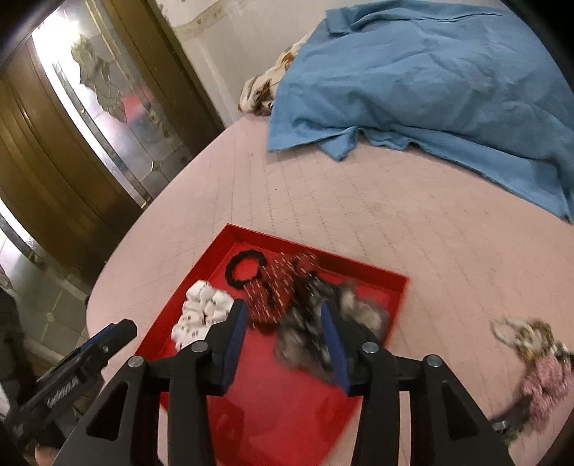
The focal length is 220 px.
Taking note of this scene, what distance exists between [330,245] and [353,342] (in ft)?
0.641

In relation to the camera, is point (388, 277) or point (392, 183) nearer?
point (388, 277)

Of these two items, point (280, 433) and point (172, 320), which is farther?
point (172, 320)

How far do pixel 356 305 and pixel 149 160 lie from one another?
974 mm

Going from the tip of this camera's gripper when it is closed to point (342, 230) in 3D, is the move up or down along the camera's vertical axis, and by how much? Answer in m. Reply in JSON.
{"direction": "up", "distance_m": 0.057}

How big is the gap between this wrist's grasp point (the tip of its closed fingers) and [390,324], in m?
0.101

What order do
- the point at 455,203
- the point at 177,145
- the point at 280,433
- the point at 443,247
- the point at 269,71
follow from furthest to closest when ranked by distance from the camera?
the point at 177,145 → the point at 269,71 → the point at 455,203 → the point at 443,247 → the point at 280,433

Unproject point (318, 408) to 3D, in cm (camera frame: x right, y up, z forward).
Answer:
(3.2, -14.7, 15.8)

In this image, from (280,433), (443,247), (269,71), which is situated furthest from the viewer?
(269,71)

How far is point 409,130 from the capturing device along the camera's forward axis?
1.085 feet

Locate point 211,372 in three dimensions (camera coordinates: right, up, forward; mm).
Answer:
(-26, -46, 67)

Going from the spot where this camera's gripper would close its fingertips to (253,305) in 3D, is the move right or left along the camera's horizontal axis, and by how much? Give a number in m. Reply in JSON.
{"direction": "left", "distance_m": 0.028}

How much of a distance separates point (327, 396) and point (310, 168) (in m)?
0.350

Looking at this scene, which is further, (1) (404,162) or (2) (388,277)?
(1) (404,162)

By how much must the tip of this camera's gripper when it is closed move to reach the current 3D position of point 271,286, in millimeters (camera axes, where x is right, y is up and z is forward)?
(-11, 2, 59)

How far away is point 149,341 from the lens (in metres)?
0.218

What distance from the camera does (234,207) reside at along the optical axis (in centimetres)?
37.6

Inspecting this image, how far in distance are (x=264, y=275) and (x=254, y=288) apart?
2.0 centimetres

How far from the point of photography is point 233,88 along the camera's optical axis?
0.863m

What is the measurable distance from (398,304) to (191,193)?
0.471m

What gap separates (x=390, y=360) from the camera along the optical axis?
65 mm

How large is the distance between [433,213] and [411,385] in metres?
0.259

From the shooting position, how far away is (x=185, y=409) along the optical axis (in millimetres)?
46

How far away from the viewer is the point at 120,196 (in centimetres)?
70.4

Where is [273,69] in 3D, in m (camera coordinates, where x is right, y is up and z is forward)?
(-0.031, 0.546, 0.513)

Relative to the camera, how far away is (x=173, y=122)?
2.611ft

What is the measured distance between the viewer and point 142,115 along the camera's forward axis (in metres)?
0.665
